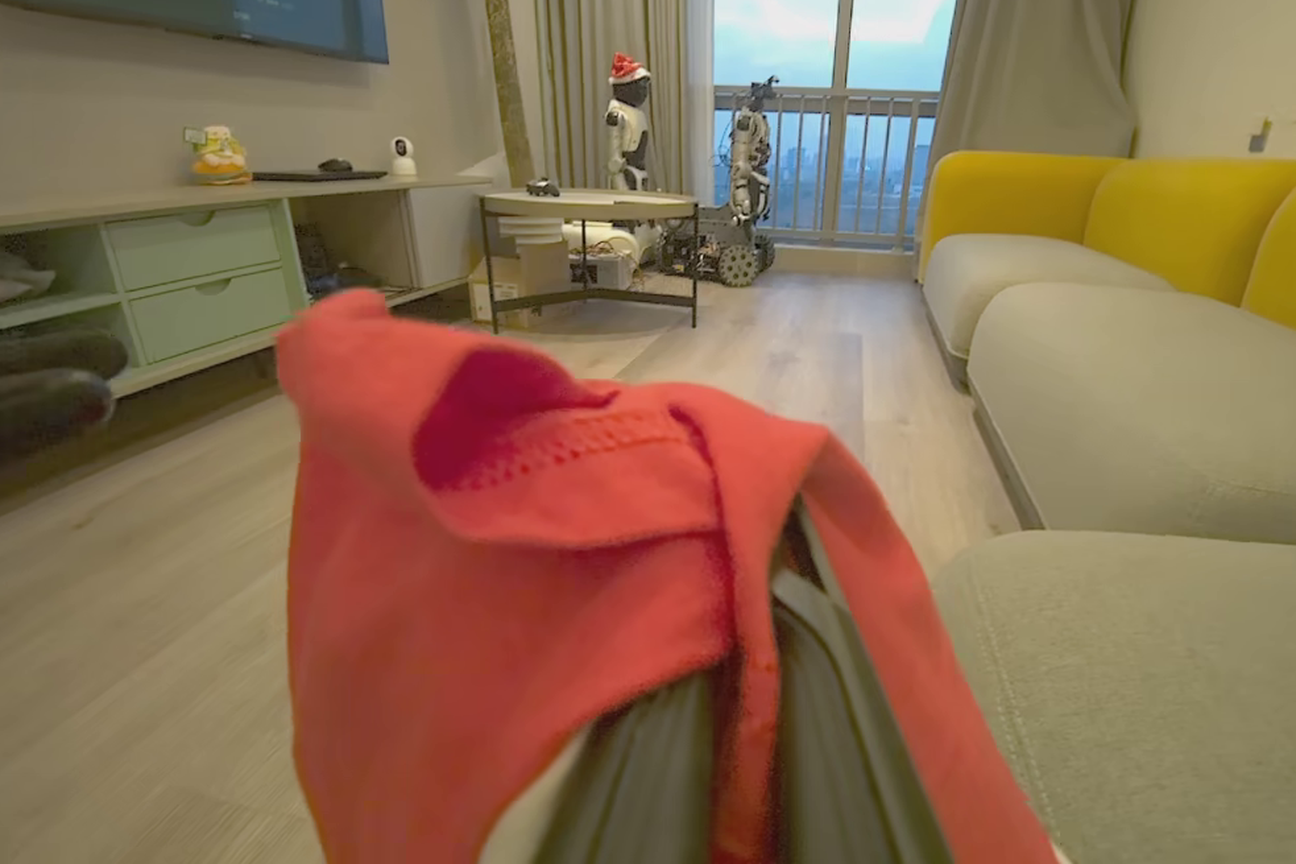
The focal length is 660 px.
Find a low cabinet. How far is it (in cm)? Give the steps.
Position in the image: (189, 272)
Endpoints: (184, 189), (208, 365)
Size in the image = sqrt((208 - 184)^2 + (365 - 189)^2) = 178 px
Real size ≈ 38.3 cm
Distance = focal length * real size / size in the image = 660 * 38.3 / 178 = 142.0 cm
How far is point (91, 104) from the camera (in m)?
1.454
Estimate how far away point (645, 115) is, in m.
3.396
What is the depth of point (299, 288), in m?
1.648
